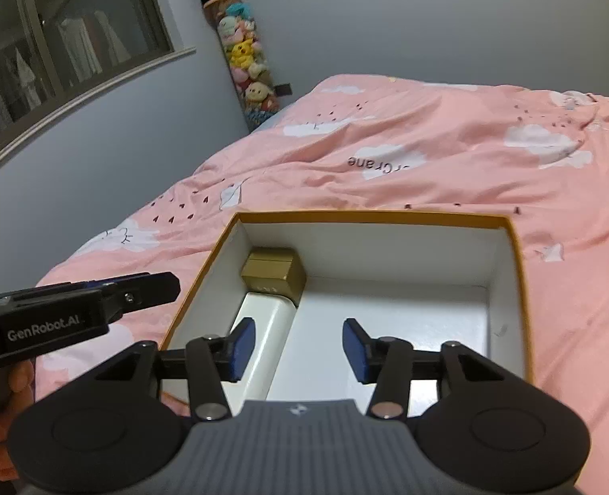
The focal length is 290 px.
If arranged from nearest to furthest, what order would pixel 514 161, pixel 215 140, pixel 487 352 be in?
pixel 487 352, pixel 514 161, pixel 215 140

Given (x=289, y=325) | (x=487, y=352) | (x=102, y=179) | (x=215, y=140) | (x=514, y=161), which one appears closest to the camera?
(x=487, y=352)

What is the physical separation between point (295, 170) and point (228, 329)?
32.3 centimetres

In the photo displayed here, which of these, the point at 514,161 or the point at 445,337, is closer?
the point at 445,337

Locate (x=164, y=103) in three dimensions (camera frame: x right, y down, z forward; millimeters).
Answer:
(-798, -832, 1438)

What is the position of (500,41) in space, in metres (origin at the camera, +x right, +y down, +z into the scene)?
(1.175, -1.235, 1.169)

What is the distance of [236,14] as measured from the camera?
150.9 centimetres

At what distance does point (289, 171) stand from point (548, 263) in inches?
17.74

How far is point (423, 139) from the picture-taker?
0.525 m

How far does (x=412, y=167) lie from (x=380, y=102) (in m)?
0.281

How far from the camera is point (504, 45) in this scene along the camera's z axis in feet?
3.841

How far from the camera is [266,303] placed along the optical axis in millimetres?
353

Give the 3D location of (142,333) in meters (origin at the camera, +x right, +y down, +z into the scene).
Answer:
(-0.178, 0.094, 0.286)

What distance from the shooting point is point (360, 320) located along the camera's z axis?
33.7cm

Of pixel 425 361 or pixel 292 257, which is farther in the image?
pixel 292 257

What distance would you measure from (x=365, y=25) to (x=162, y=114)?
53.26 inches

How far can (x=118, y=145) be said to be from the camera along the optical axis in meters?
1.236

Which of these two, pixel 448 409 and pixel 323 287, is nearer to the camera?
pixel 448 409

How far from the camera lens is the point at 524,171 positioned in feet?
1.394

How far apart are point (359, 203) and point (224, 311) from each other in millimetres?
276

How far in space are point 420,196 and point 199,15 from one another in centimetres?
202.7

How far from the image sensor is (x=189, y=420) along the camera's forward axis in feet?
0.173

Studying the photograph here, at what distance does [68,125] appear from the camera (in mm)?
955
